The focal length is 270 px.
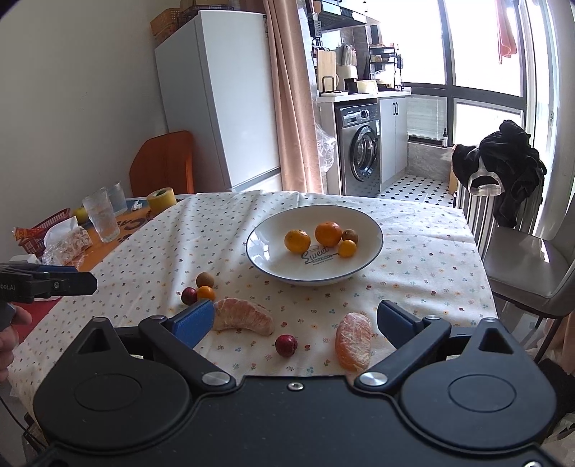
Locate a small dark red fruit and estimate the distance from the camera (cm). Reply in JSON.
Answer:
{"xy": [286, 345], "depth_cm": 26.7}

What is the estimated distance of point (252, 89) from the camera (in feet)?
3.71

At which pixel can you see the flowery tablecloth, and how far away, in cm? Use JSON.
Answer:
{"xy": [424, 251], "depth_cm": 39.4}

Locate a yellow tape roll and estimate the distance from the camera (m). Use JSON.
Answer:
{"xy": [161, 199], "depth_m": 0.662}

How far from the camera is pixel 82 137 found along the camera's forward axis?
987 millimetres

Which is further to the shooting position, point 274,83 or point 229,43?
point 274,83

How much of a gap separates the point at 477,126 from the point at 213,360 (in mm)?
2924

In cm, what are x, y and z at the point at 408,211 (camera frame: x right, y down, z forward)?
(23.3, -5.2, 51.5)

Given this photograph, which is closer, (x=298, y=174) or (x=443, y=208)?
(x=443, y=208)

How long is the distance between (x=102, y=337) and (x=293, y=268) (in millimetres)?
335

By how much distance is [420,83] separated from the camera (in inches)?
87.39

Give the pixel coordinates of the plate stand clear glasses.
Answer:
(101, 219)

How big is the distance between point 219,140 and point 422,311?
1.08 m

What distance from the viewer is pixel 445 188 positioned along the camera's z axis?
2.33 m

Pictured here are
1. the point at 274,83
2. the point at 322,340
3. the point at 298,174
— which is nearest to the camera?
the point at 322,340

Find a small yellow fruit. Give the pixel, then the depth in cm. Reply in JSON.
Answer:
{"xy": [347, 248], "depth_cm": 39.7}

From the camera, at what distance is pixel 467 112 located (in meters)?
2.07

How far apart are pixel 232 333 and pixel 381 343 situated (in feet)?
0.58

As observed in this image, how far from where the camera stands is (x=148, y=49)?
1.08m

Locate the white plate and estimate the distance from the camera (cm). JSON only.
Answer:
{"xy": [373, 234], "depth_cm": 40.2}

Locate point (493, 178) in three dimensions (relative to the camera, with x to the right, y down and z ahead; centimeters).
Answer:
(84.7, -25.0, 89.8)

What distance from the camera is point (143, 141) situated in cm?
128.7

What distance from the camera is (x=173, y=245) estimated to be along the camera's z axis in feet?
1.65
